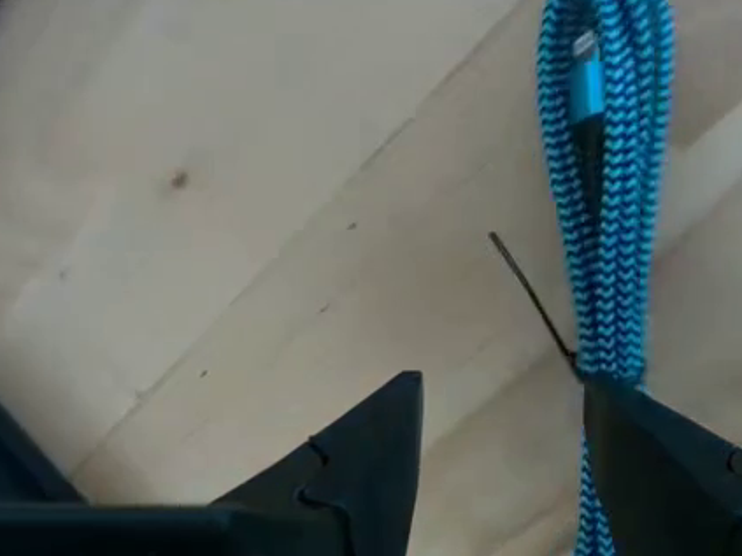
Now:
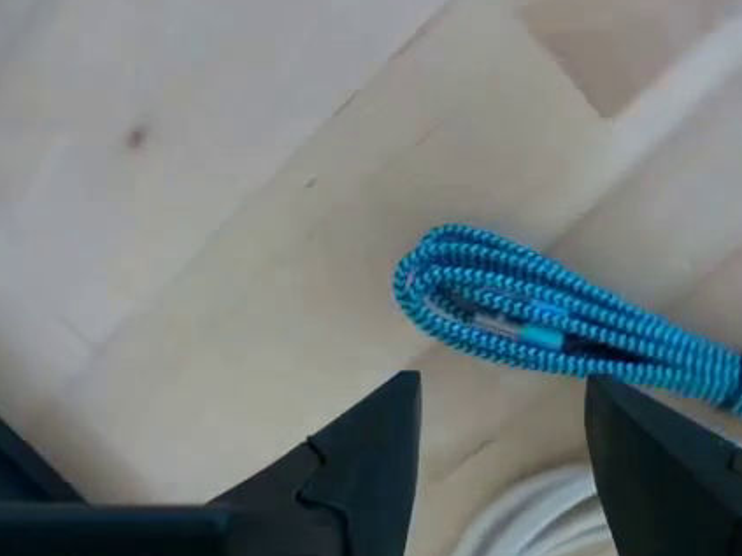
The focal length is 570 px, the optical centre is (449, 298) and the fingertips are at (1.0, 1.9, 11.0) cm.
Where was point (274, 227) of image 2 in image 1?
[316, 270]
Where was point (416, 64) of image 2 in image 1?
[461, 94]
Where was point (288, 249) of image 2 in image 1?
[331, 293]
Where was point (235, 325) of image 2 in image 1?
[279, 372]
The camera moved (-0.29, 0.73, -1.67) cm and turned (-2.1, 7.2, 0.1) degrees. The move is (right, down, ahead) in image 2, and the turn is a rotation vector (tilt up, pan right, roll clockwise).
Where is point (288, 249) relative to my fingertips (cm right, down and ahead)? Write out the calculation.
Match in image 1: (331, 293)
Lens distortion: small
Corrected for the turn = (331, 293) rotated by (2.1, -7.2, -0.1) degrees = (254, 272)
Disparity in x = 254 − 288 = -34 px
Pixels from centre = 254 − 449 = -195 px
Depth = (focal length × move right − pixels from centre × move ahead) ÷ disparity = (570 × (-0.29) − (-195) × (-1.67)) ÷ (-34) = (-165.3 − 325.65) ÷ (-34) = -490.95 ÷ (-34) = 14.4 cm
Right of the camera = (x − centre x) × depth ÷ focal length = (288 − 449) × 14.4 ÷ 570 = -4.1 cm
Down from the camera = (y − centre y) × depth ÷ focal length = (249 − 298) × 14.4 ÷ 570 = -1.2 cm
Offset = (right, down, depth) − fingertips = (-4.1, -1.2, 14.4) − (1.0, 1.9, 11.0) = (-5.1, -3.1, 3.4) cm
Between the fingers? no
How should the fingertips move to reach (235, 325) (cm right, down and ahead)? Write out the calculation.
Match in image 1: (279, 372)
Lens distortion: small
Corrected for the turn = (279, 372) rotated by (2.1, -7.2, -0.1) degrees = (199, 354)
Disparity in x = 199 − 235 = -36 px
Pixels from centre = 199 − 449 = -250 px
Depth = (focal length × move right − pixels from centre × move ahead) ÷ disparity = (570 × (-0.29) − (-250) × (-1.67)) ÷ (-36) = (-165.3 − 417.5) ÷ (-36) = -582.8 ÷ (-36) = 16.2 cm
Right of the camera = (x − centre x) × depth ÷ focal length = (235 − 449) × 16.2 ÷ 570 = -6.1 cm
Down from the camera = (y − centre y) × depth ÷ focal length = (325 − 298) × 16.2 ÷ 570 = 0.8 cm
Offset = (right, down, depth) − fingertips = (-6.1, 0.8, 16.2) − (1.0, 1.9, 11.0) = (-7.1, -1.1, 5.2) cm
Between the fingers? no
